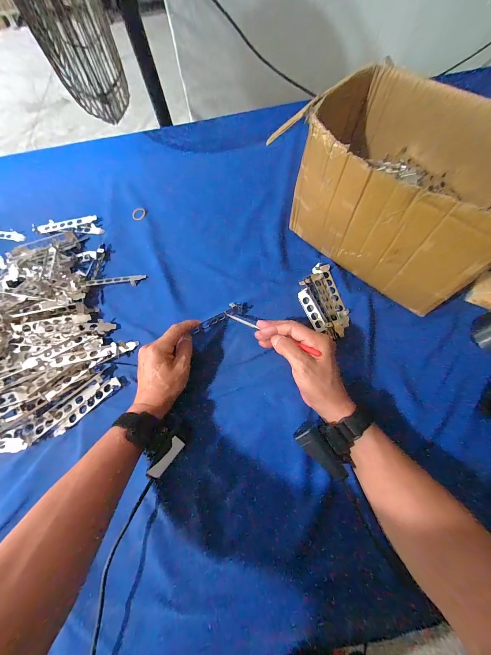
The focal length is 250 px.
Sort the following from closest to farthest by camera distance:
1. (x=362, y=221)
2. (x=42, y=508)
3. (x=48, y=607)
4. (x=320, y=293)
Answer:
(x=48, y=607)
(x=42, y=508)
(x=362, y=221)
(x=320, y=293)

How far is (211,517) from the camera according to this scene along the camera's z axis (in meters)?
0.328

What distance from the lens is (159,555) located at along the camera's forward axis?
318 millimetres

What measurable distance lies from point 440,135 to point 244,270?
36.0 cm

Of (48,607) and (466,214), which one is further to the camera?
(466,214)

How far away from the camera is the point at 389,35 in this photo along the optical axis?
2.422ft

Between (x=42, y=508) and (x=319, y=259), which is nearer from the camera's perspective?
(x=42, y=508)

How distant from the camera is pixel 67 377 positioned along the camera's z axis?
39.9 centimetres

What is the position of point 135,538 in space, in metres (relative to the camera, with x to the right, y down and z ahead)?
(-0.142, 0.272, 0.323)

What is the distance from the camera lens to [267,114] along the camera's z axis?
2.278 feet

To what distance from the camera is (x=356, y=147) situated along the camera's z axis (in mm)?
458

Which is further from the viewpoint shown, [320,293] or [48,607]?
[320,293]

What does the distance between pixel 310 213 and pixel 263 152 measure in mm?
314

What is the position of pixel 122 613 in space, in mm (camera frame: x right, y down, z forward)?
(-147, 342, 300)

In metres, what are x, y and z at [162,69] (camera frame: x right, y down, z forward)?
(-0.253, -0.791, 0.770)

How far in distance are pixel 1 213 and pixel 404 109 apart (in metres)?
0.831

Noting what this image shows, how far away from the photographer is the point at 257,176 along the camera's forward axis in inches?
23.23

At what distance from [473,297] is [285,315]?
1.005 ft

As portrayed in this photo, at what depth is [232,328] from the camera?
42.7 centimetres

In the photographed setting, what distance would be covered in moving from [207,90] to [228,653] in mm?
1287

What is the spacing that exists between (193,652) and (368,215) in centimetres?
56.3

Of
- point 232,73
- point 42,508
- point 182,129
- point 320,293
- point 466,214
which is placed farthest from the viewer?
point 232,73

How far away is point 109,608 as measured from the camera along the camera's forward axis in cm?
30.1
